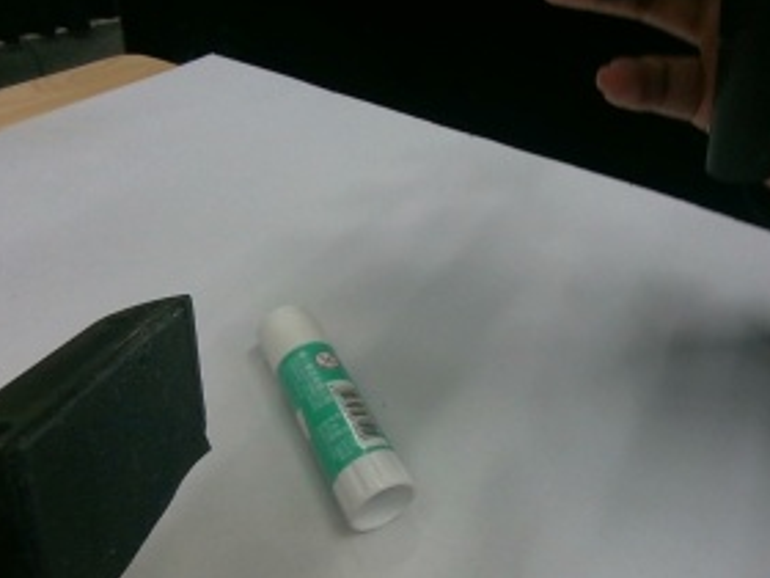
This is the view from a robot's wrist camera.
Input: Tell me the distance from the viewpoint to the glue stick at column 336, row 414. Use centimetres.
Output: roughly 21.2 centimetres
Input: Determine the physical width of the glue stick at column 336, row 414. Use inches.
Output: roughly 1.0 inches
